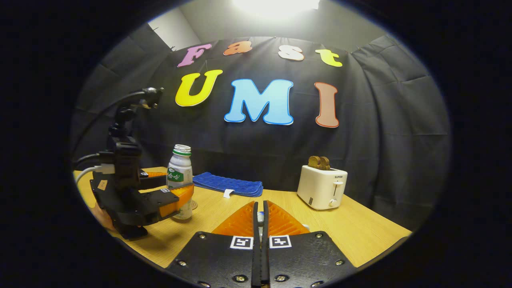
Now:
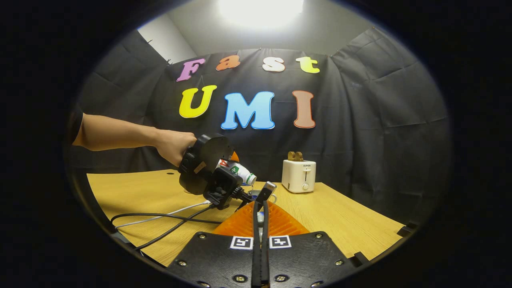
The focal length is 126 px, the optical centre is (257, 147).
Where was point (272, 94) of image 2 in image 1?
[290, 83]
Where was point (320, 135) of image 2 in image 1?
[343, 136]
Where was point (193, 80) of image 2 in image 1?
[196, 65]
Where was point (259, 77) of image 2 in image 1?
[274, 65]
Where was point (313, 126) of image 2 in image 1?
[336, 125]
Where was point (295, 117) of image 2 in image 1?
[317, 113]
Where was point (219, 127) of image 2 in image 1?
[222, 119]
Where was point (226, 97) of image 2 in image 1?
[233, 83]
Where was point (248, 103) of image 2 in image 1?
[260, 91]
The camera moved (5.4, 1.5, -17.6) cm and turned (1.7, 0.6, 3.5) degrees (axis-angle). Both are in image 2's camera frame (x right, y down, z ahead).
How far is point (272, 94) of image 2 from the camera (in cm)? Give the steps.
Same point in image 1: (290, 83)
Lens distortion: too large to triangulate
Estimated depth ≈ 82.2 cm
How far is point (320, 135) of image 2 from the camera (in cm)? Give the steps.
Same point in image 1: (343, 136)
Lens distortion: too large to triangulate
Estimated depth ≈ 77.9 cm
